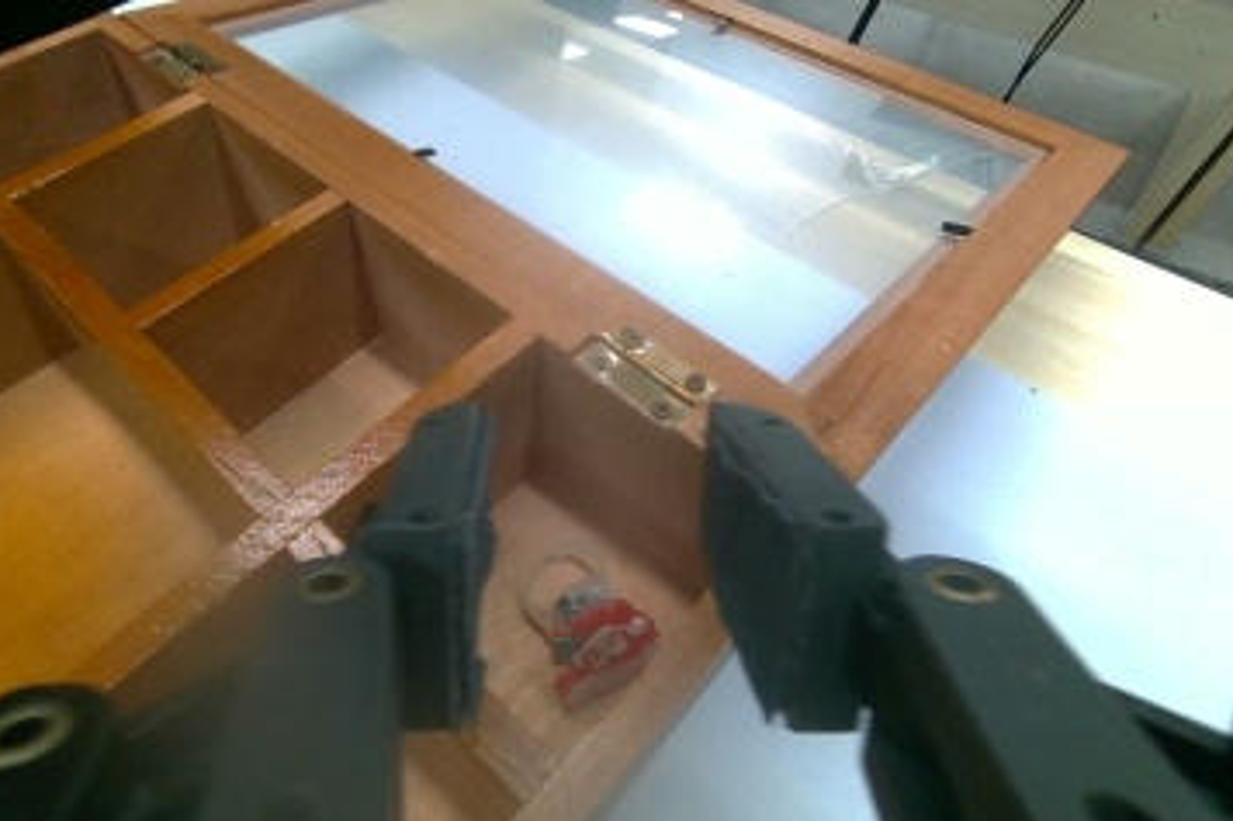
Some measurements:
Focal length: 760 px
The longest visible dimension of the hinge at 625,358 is 1.0 in.
